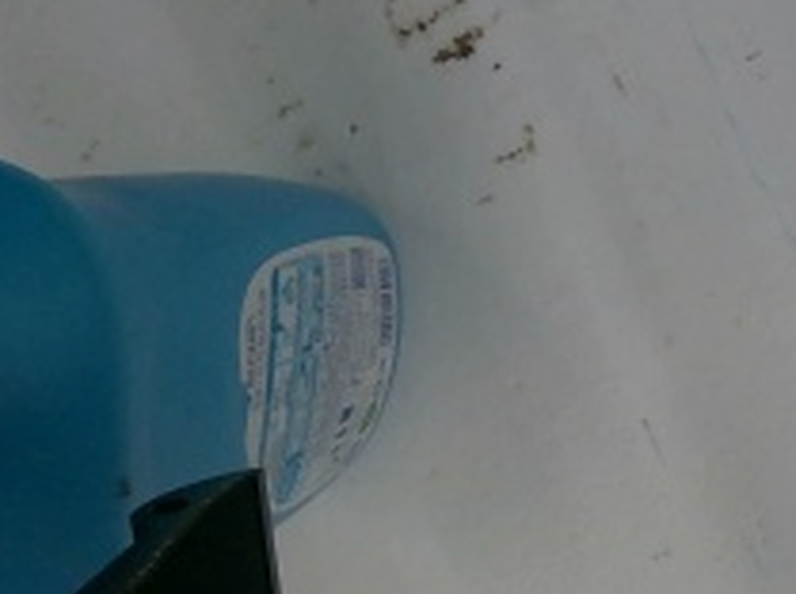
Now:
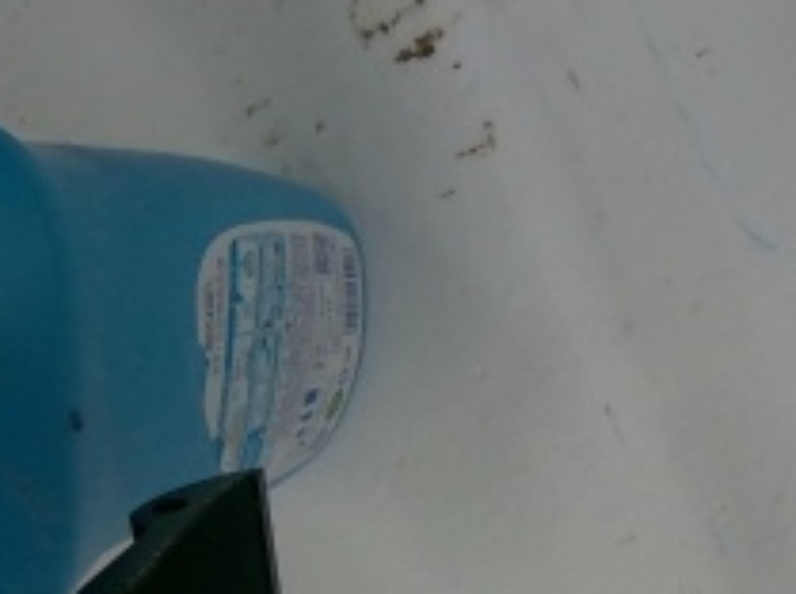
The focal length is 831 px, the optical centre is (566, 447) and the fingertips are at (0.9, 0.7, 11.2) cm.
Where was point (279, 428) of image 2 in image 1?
[316, 449]
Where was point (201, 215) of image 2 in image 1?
[243, 247]
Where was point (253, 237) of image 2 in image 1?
[293, 263]
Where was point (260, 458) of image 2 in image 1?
[297, 480]
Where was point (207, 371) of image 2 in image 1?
[249, 407]
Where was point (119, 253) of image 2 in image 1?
[165, 300]
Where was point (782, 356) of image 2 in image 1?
out of view
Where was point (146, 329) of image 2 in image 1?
[191, 375]
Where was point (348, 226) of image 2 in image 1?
[384, 235]
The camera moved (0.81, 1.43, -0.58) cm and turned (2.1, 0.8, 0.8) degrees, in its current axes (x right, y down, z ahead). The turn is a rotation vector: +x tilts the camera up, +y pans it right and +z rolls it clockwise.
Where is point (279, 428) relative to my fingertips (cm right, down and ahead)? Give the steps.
Match in image 1: (316, 449)
Lens distortion: small
With the camera's turn undone = (316, 449) rotated by (-2.1, -0.8, -0.8) degrees = (303, 483)
Disparity in y = 483 − 428 = 55 px
Pixels from centre = 483 − 447 = 36 px
Depth = (focal length × move down − pixels from centre × move ahead) / disparity = (831 × 1.43 − 36 × (-0.58)) / 55 = (1188.33 − (-20.88)) / 55 = 1209.21 / 55 = 22.0 cm
Right of the camera = (x − centre x) × depth / focal length = (279 − 566) × 22.0 / 831 = -7.6 cm
Down from the camera = (y − centre y) × depth / focal length = (428 − 447) × 22.0 / 831 = -0.5 cm
From the fingertips = (right, down, depth) − fingertips = (-7.6, -0.5, 22.0) − (0.9, 0.7, 11.2) = (-8.5, -1.2, 10.8) cm
Between the fingers? no
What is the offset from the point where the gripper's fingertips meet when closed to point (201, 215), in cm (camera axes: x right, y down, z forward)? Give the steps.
Match in image 1: (243, 247)
Lens distortion: small
With the camera's turn undone = (243, 247) rotated by (-2.1, -0.8, -0.8) degrees = (230, 283)
Disparity in y = 283 − 215 = 68 px
Pixels from centre = 283 − 447 = -164 px
Depth = (focal length × move down − pixels from centre × move ahead) / disparity = (831 × 1.43 − (-164) × (-0.58)) / 68 = (1188.33 − 95.12) / 68 = 1093.21 / 68 = 16.1 cm
Right of the camera = (x − centre x) × depth / focal length = (201 − 566) × 16.1 / 831 = -7.1 cm
Down from the camera = (y − centre y) × depth / focal length = (215 − 447) × 16.1 / 831 = -4.5 cm
From the fingertips = (right, down, depth) − fingertips = (-7.1, -4.5, 16.1) − (0.9, 0.7, 11.2) = (-8.0, -5.2, 4.9) cm
Between the fingers? no
